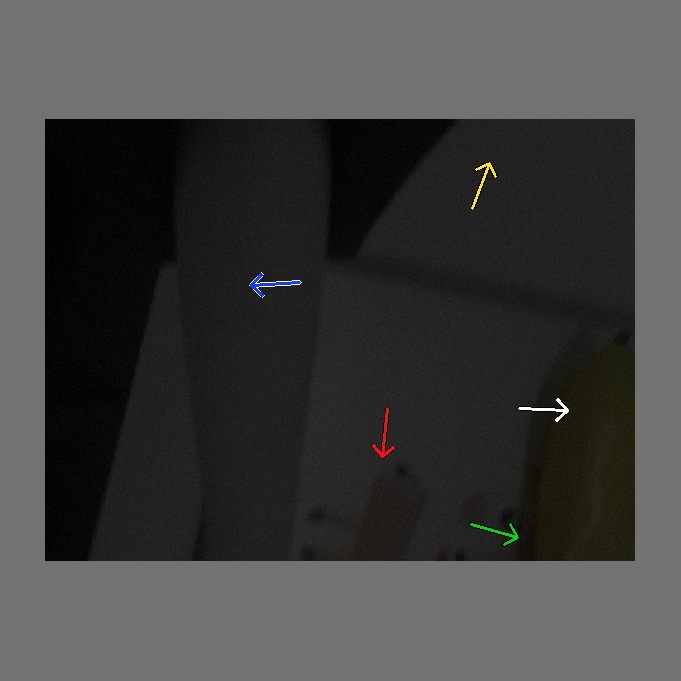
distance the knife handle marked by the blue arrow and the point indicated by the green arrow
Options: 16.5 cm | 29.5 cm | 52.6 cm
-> 29.5 cm
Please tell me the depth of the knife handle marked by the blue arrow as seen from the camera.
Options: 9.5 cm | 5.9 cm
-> 9.5 cm
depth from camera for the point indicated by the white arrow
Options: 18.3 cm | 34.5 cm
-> 34.5 cm
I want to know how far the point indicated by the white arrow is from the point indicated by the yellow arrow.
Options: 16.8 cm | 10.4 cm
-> 10.4 cm
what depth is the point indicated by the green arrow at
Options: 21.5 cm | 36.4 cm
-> 36.4 cm
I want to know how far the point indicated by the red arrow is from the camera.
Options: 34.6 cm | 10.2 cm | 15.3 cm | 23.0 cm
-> 34.6 cm
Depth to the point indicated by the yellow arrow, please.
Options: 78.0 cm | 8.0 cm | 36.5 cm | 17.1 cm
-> 36.5 cm
